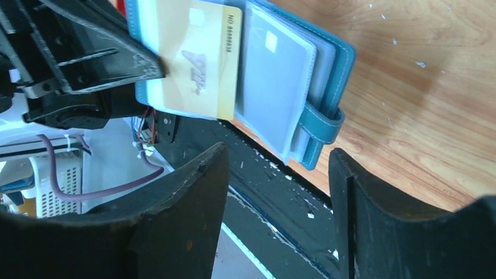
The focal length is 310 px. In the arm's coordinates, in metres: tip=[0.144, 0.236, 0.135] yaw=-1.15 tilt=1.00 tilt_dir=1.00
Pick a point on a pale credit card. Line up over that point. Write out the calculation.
Pale credit card: pixel (199, 25)
Where the gripper would land: (387, 123)
Offset right in the picture ~ -0.075 m
Offset up in the picture ~ 0.068 m
Picture right, in the arm's axes = (cos(yaw), sin(yaw)) = (cos(-1.15), sin(-1.15)) = (0.408, -0.913)
Picture up, in the arm's axes = (-sin(yaw), cos(yaw)) = (0.913, 0.408)
Move = offset right * picture right + offset up * picture up = -0.075 * (0.408, -0.913) + 0.068 * (0.913, 0.408) = (0.031, 0.096) m
Target = tip + move = (0.144, 0.236) + (0.031, 0.096) = (0.175, 0.332) m
Length of the move = sqrt(0.031**2 + 0.096**2) = 0.101 m
Already lined up (within 0.02 m)? 0.101 >= 0.02, so no
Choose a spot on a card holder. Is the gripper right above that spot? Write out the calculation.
Card holder: pixel (296, 60)
Where the gripper would land: (387, 123)
Offset right in the picture ~ -0.010 m
Offset up in the picture ~ 0.044 m
Picture right, in the arm's axes = (cos(yaw), sin(yaw)) = (cos(-1.15), sin(-1.15)) = (0.408, -0.913)
Picture up, in the arm's axes = (-sin(yaw), cos(yaw)) = (0.913, 0.408)
Move = offset right * picture right + offset up * picture up = -0.010 * (0.408, -0.913) + 0.044 * (0.913, 0.408) = (0.036, 0.027) m
Target = tip + move = (0.144, 0.236) + (0.036, 0.027) = (0.180, 0.263) m
Length of the move = sqrt(0.036**2 + 0.027**2) = 0.045 m
Lined up (within 0.02 m)? 0.045 >= 0.02, so no
